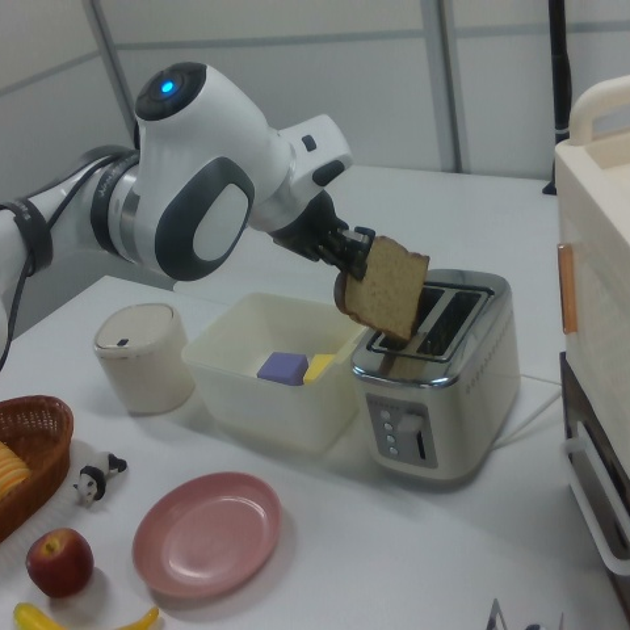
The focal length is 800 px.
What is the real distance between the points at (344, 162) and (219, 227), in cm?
15.3
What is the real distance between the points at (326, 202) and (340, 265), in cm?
13.0
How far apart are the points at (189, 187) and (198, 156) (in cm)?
2.7
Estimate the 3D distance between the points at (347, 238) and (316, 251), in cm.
5.5
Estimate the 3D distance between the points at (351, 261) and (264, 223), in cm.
15.9
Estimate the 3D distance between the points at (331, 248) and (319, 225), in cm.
5.8
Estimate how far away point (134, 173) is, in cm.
70.3
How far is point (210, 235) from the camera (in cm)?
68.2
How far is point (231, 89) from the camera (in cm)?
68.0
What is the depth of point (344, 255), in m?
0.893
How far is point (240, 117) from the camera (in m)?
0.684
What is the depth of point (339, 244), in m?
0.858
